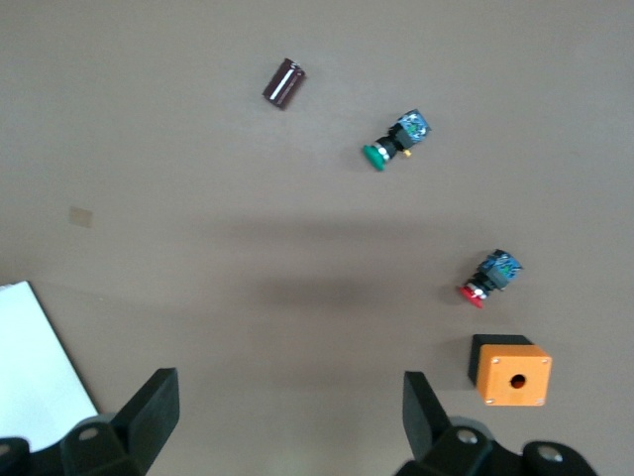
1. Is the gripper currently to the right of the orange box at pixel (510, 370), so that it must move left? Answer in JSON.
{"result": false}
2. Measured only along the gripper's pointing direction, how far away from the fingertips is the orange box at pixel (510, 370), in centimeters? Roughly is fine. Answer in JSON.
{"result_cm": 31}
